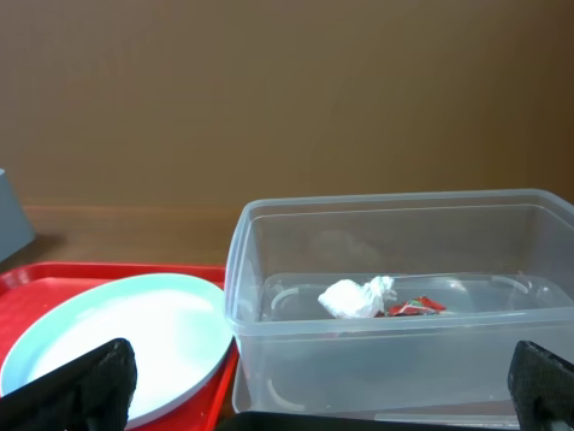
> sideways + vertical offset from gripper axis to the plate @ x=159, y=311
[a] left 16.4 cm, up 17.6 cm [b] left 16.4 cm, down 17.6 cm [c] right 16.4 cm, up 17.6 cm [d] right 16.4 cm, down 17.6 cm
b
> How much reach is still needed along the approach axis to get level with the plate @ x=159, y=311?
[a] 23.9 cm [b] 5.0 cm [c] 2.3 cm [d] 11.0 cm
a
